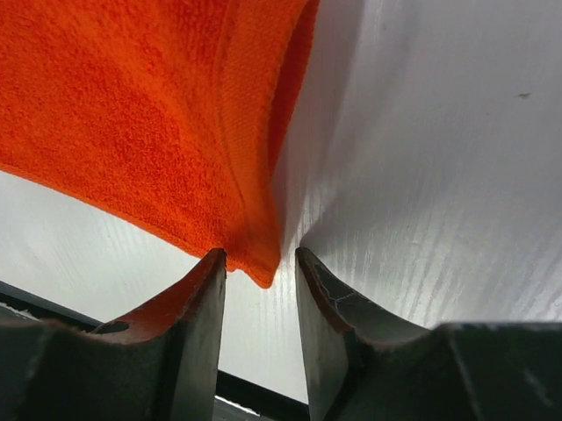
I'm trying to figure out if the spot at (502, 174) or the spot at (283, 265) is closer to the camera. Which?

It looks like the spot at (502, 174) is nearer.

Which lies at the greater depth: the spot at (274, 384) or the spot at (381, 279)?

My answer is the spot at (274, 384).

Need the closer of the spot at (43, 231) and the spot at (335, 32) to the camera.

The spot at (335, 32) is closer to the camera.

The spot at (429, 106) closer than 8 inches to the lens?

Yes

